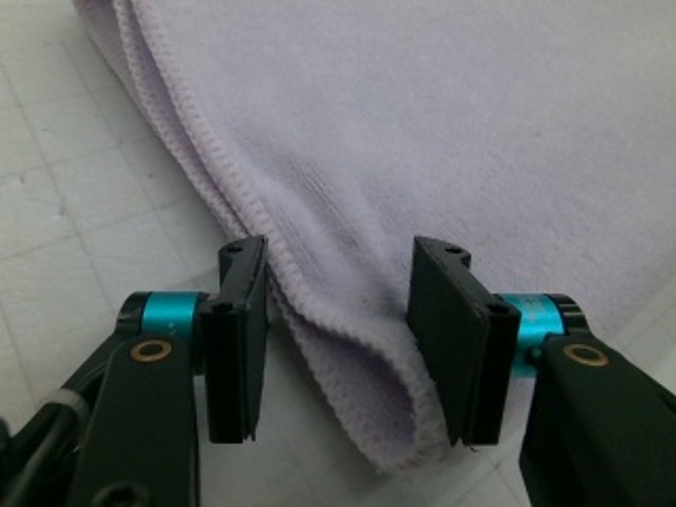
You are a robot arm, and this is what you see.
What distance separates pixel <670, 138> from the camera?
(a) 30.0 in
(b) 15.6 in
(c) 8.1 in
c
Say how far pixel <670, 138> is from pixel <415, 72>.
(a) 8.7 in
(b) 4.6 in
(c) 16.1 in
b
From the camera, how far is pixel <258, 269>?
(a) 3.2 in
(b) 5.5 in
a
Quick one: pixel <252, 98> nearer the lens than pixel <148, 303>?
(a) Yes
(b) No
b
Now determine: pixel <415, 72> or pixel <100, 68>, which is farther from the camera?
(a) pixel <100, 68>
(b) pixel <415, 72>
b
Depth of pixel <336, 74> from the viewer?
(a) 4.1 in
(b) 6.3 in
b
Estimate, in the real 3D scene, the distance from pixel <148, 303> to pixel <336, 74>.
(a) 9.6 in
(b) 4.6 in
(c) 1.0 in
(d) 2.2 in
b
